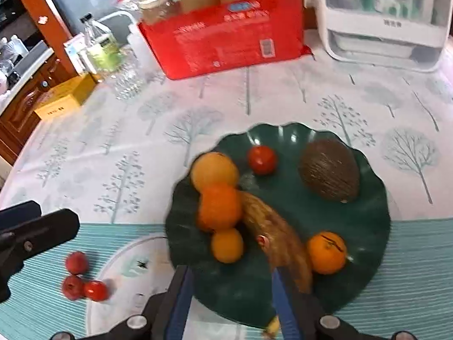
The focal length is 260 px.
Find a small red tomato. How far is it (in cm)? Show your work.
Location: (263, 160)
Edges: (262, 145), (262, 175)
Apparent size = 175 - 145 = 30 px
Actual size ≈ 3.5 cm
Depth = focal length · actual size / apparent size = 260 · 3.5 / 30 = 30.3 cm
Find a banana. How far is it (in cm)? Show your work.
Location: (279, 241)
Edges: (262, 249), (294, 230)
Apparent size = √((294 - 262)² + (249 - 230)²) = 37 px
Actual size ≈ 3.3 cm
Depth = focal length · actual size / apparent size = 260 · 3.3 / 37 = 23.2 cm
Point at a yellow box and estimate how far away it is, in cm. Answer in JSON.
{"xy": [66, 97], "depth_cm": 52.1}
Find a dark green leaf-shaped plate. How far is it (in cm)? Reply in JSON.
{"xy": [236, 291], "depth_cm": 24.1}
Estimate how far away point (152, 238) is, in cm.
31.0
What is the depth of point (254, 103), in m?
0.39
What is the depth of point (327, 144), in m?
0.25
